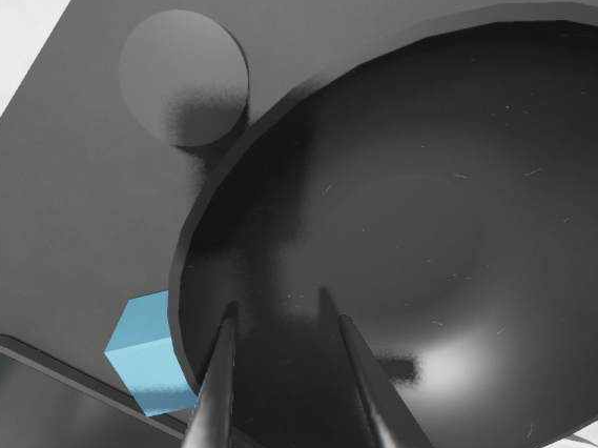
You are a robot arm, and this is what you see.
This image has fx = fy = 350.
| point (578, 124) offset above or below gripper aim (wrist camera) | 56 mm up. |
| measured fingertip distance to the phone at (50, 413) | 135 mm. |
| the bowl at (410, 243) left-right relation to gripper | Right. |
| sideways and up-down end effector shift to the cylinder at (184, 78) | 25 mm left, 69 mm up. |
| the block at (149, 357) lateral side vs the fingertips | Left. |
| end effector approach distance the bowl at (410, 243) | 31 mm. |
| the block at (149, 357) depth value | 119 mm. |
